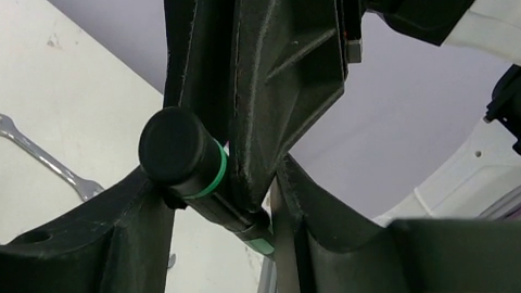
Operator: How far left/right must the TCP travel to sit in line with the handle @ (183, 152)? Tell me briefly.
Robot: 0.7 centimeters to the left, more or less.
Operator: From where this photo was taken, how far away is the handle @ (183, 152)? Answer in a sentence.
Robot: It's about 10.2 centimeters away.
